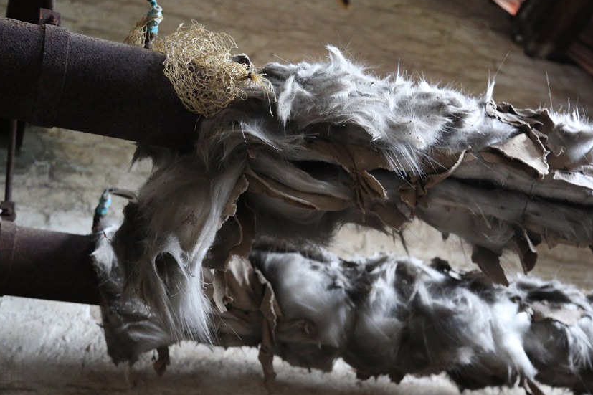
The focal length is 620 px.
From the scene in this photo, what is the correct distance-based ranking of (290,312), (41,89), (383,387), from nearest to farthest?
(41,89)
(290,312)
(383,387)

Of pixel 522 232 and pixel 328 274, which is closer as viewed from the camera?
pixel 522 232

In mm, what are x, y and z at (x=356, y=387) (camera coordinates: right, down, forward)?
(158, 500, 1639)

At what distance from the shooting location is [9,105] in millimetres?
974

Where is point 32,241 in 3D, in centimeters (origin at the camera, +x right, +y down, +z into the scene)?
(-53, 9, 125)

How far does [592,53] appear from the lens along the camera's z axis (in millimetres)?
3281

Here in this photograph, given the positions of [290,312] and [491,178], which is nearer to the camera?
[491,178]

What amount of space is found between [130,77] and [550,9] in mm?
2723

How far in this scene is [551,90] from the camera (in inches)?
123

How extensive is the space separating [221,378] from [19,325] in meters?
0.50

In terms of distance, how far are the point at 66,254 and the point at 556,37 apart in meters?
2.82

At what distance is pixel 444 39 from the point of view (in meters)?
3.14

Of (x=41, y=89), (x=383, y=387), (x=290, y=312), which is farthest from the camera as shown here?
(x=383, y=387)

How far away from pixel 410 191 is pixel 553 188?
263 mm

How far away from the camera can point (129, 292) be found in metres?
1.12

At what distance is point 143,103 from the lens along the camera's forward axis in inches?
40.0

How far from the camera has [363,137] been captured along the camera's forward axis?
39.6 inches

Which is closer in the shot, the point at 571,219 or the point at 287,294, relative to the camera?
the point at 571,219

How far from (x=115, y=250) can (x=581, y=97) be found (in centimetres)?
281

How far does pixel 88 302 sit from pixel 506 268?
0.90 metres

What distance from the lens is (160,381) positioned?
1482 mm

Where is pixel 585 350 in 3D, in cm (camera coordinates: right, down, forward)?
(70, 37, 153)

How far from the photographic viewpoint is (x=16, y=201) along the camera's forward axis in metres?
1.79
